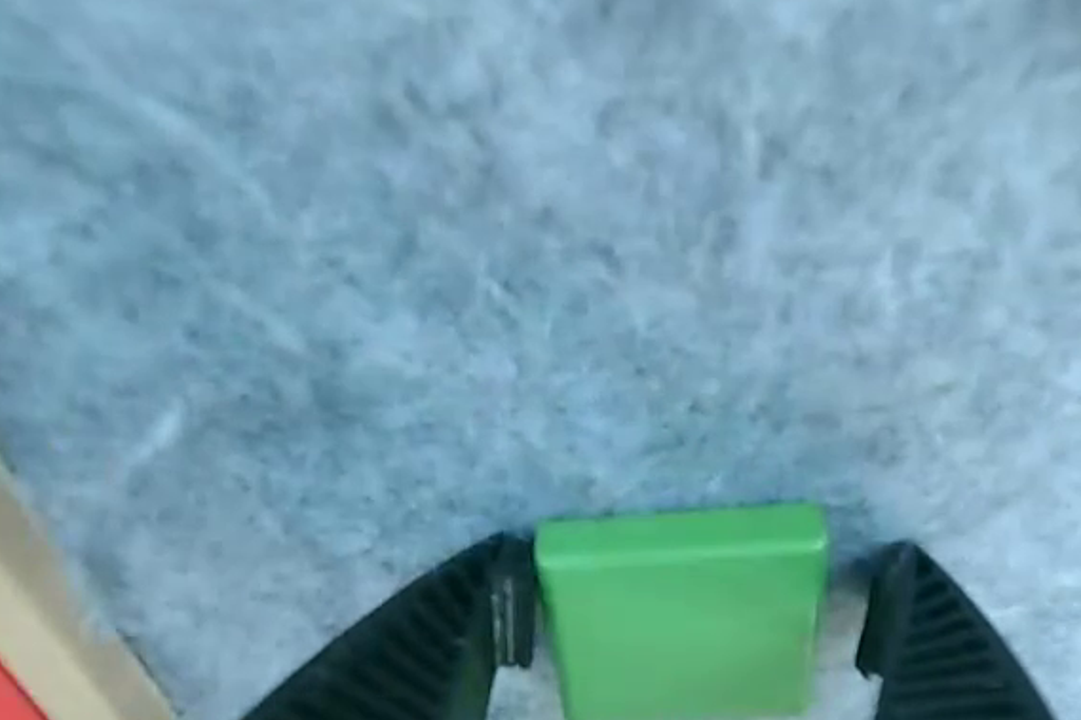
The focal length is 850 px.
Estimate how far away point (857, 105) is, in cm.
8.0
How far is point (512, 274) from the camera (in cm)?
9.0
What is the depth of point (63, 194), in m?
0.084
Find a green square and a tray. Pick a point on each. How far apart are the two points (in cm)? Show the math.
Green square: pixel (682, 606), depth ≈ 10.8 cm
Tray: pixel (33, 646), depth ≈ 11.3 cm
Offset across the image ≈ 8.5 cm
Depth offset = 11.3 - 10.8 = 0.5 cm
Total distance = √(offset across the image² + depth offset²) = √(8.5² + 0.5²) = 8.5 cm
